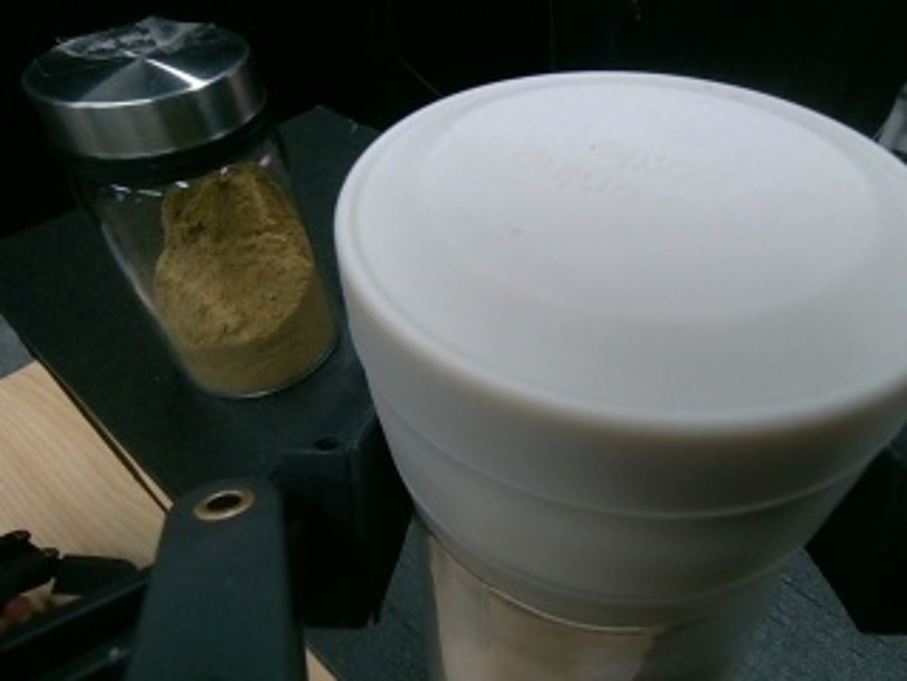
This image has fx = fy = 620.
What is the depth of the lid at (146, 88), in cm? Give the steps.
Physical size: about 5.0 cm
Edge pixels: (44, 117), (249, 61)
Size in pixels = sqrt((249 - 44)^2 + (117 - 61)^2) = 213 px
Depth = focal length * physical size / size in pixels = 620 * 5.0 / 213 = 14.6 cm
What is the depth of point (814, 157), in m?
0.069
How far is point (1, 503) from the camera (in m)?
0.420
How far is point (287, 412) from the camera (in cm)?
22.5
